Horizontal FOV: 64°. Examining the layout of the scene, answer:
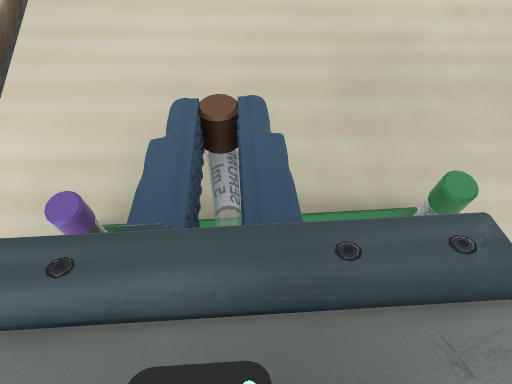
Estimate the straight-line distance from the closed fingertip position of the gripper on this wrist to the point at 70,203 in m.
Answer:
0.073

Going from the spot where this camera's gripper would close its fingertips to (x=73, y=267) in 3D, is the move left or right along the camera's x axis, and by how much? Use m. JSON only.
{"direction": "left", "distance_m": 0.018}

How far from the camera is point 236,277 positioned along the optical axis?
0.069 m

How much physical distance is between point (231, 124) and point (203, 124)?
0.033ft

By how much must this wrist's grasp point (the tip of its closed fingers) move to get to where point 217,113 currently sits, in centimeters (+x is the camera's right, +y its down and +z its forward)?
(0.0, 0.0, -1.5)

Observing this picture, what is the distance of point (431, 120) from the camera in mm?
314

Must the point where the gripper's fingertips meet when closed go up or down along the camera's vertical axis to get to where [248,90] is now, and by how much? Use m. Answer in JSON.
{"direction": "up", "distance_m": 0.052}

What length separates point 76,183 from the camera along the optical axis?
0.288 m

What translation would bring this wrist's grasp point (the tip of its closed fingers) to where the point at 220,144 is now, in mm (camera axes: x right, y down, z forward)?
(1, 10, -8)

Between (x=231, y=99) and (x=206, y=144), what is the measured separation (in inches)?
0.76

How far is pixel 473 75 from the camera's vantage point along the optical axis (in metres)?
0.335

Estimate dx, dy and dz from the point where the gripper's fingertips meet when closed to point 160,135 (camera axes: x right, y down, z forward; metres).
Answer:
(-0.057, -0.014, 0.146)

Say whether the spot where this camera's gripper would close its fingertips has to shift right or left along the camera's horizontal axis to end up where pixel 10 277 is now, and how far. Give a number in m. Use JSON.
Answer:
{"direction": "left", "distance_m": 0.028}

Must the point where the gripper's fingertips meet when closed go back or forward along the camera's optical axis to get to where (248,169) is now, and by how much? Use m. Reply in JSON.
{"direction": "back", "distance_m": 0.044}

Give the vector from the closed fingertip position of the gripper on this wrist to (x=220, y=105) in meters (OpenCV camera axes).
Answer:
(0.001, -0.003, -0.012)

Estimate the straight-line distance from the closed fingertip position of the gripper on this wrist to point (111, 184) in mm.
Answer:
156

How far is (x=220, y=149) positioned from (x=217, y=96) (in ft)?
0.064

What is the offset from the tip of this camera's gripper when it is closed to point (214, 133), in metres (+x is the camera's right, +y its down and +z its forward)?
(-0.001, 0.007, -0.011)

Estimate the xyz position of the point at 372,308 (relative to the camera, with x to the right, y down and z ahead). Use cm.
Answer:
(1.8, 1.8, 6.5)

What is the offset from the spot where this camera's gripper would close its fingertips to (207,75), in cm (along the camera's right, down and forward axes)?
(-2.5, -6.6, 17.2)
